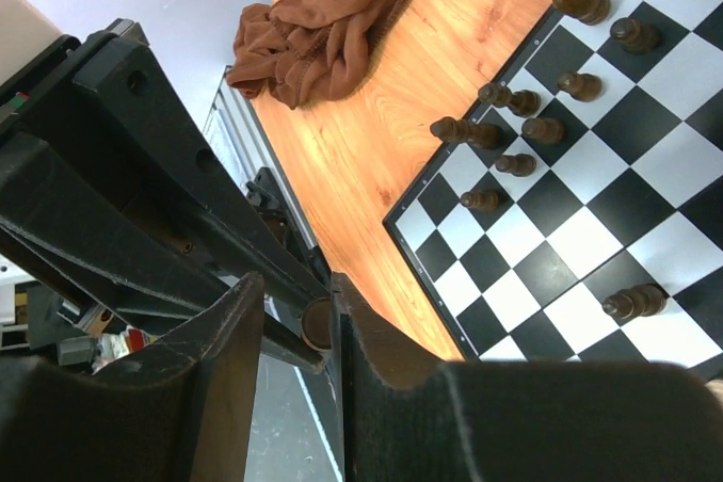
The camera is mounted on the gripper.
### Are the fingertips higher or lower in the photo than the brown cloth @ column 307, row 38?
The fingertips are lower in the photo.

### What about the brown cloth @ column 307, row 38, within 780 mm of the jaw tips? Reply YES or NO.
YES

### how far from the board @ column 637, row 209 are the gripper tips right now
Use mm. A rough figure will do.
About 209 mm straight-line.

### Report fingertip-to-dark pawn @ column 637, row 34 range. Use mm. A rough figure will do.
Roughly 222 mm.

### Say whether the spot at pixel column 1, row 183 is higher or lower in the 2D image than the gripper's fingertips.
The spot at pixel column 1, row 183 is higher in the 2D image.

